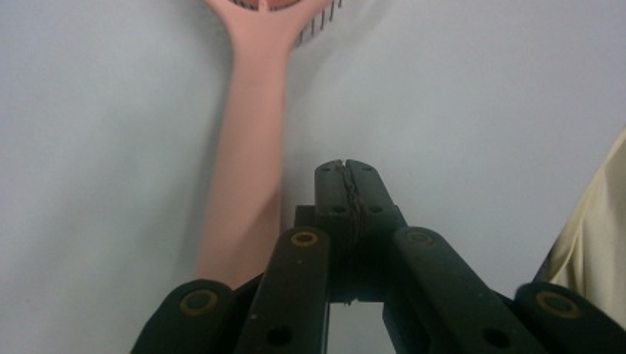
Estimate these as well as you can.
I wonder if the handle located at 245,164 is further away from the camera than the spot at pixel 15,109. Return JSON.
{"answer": false}

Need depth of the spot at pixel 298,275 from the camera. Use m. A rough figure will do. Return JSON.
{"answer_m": 0.06}

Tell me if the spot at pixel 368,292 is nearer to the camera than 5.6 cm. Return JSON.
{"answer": false}

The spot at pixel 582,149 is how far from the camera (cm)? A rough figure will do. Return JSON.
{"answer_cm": 15}

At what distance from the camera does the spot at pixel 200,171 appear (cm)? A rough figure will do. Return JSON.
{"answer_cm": 14}

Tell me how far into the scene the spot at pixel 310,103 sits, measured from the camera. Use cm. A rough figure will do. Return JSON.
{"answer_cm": 14}

